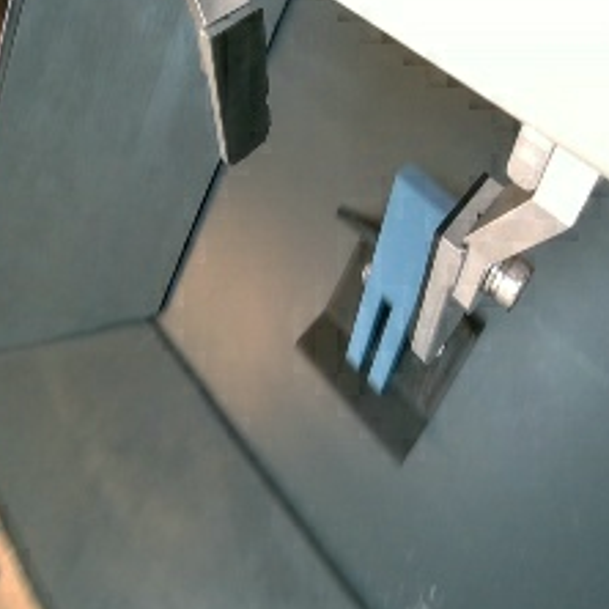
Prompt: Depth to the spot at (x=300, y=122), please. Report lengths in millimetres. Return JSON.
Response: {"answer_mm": 419}

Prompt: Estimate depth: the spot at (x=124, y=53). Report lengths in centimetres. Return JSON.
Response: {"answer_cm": 41.0}

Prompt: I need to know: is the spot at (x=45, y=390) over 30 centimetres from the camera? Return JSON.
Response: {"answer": true}

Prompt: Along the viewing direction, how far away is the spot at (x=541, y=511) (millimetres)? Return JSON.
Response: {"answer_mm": 331}

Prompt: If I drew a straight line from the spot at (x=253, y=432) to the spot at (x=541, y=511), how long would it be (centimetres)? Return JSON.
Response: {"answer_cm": 27.2}

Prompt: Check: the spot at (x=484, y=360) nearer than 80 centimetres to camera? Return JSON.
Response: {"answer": true}

